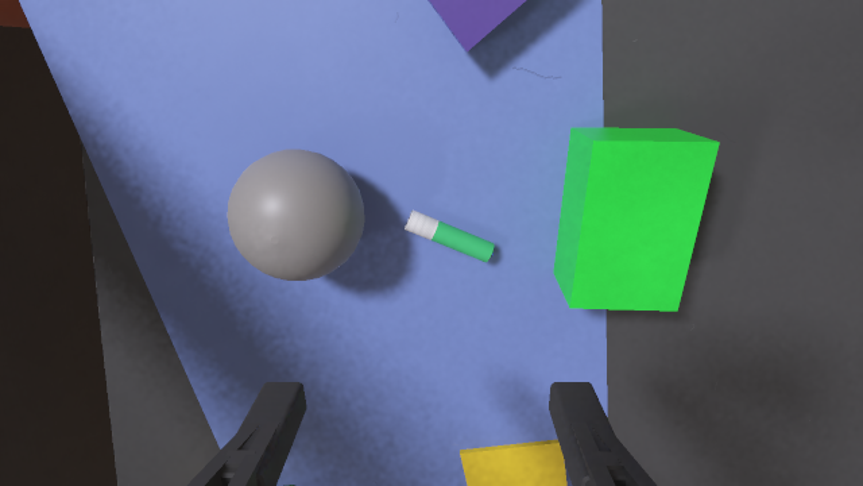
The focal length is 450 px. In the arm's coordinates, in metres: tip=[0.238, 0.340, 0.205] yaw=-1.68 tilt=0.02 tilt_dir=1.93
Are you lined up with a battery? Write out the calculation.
Battery: at (449, 236)
Going straight down, the gripper lands at: (439, 233)
Error right in the picture ≈ 0.005 m
Error up in the picture ≈ -0.001 m
Picture right, in the arm's axes = (cos(yaw), sin(yaw)) = (cos(-1.68), sin(-1.68)) = (-0.109, -0.994)
Picture up, in the arm's axes = (-sin(yaw), cos(yaw)) = (0.994, -0.109)
Move = error right × picture right + error up × picture up = 0.005 × (-0.109, -0.994) + (-0.001) × (0.994, -0.109) = (-0.002, -0.005) m
New position = tip + move = (0.238, 0.340) + (-0.002, -0.005) = (0.236, 0.335) m
Length of the move = √((-0.002)² + (-0.005)²) = 0.005 m
Lined up (within 0.02 m)? 0.005 < 0.02, so yes
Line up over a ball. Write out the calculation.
Ball: at (295, 215)
Going straight down, the gripper lands at: (439, 233)
Error right in the picture ≈ -0.052 m
Error up in the picture ≈ 0.024 m
Picture right, in the arm's axes = (cos(yaw), sin(yaw)) = (cos(-1.68), sin(-1.68)) = (-0.109, -0.994)
Picture up, in the arm's axes = (-sin(yaw), cos(yaw)) = (0.994, -0.109)
Move = error right × picture right + error up × picture up = -0.052 × (-0.109, -0.994) + 0.024 × (0.994, -0.109) = (0.030, 0.049) m
New position = tip + move = (0.238, 0.340) + (0.030, 0.049) = (0.268, 0.389) m
Length of the move = √(0.030² + 0.049²) = 0.057 m
Lined up before moving (within 0.02 m)? 0.057 ≥ 0.02, so no
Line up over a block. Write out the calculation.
Block: at (630, 216)
Going straight down, the gripper lands at: (439, 233)
Error right in the picture ≈ 0.078 m
Error up in the picture ≈ 0.018 m
Picture right, in the arm's axes = (cos(yaw), sin(yaw)) = (cos(-1.68), sin(-1.68)) = (-0.109, -0.994)
Picture up, in the arm's axes = (-sin(yaw), cos(yaw)) = (0.994, -0.109)
Move = error right × picture right + error up × picture up = 0.078 × (-0.109, -0.994) + 0.018 × (0.994, -0.109) = (0.009, -0.079) m
New position = tip + move = (0.238, 0.340) + (0.009, -0.079) = (0.247, 0.261) m
Length of the move = √(0.009² + (-0.079)²) = 0.080 m
Lined up before moving (within 0.02 m)? 0.080 ≥ 0.02, so no
